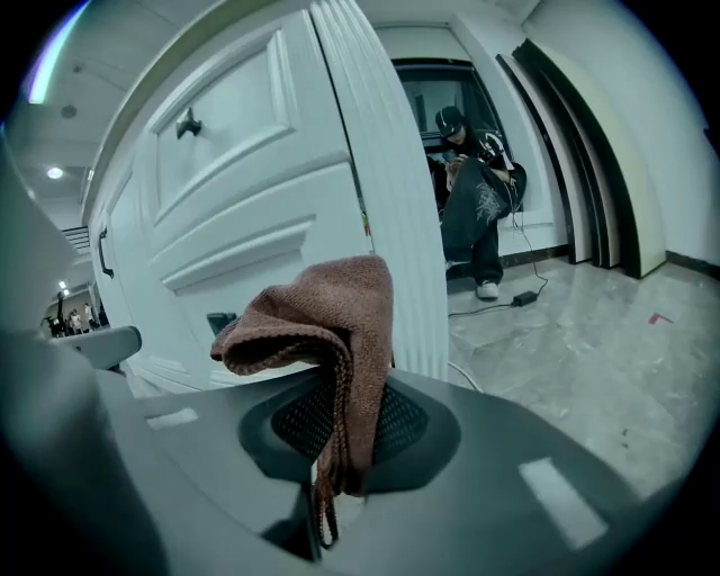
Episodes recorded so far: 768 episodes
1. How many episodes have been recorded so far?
768 episodes
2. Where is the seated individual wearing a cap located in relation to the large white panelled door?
To the right of the door
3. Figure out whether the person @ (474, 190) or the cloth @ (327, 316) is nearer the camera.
The cloth.
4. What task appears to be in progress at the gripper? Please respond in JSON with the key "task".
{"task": "holding a cloth near a white panelled door, possibly to wipe it"}
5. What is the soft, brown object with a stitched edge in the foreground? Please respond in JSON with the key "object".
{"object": "cloth"}
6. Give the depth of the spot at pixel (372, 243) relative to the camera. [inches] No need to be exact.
5 inches.
